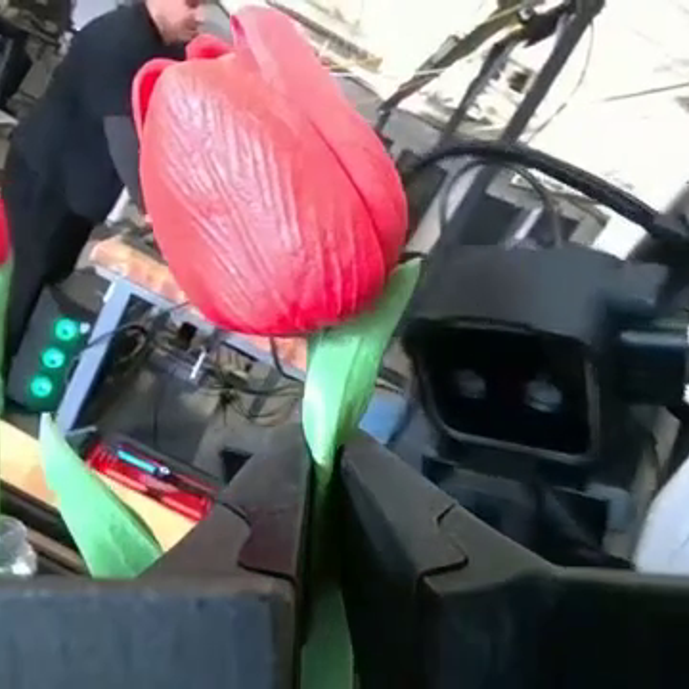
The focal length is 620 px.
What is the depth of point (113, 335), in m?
1.66
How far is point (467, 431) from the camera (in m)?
0.18
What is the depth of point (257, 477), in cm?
8.1
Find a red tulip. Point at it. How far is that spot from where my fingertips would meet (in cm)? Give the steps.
Where the fingertips would meet: at (321, 458), depth: about 11.0 cm
Red tulip: at (265, 175), depth: about 8.9 cm
Ahead = object depth - fingertip depth = 8.9 - 11.0 = -2.1 cm
Right of the fingertips: about -1.0 cm
Down from the fingertips: about -4.4 cm
Straight-line distance = sqrt(ahead^2 + right^2 + down^2) = sqrt((-2.1)^2 + (-1.0)^2 + (-4.4)^2) = 5.0 cm
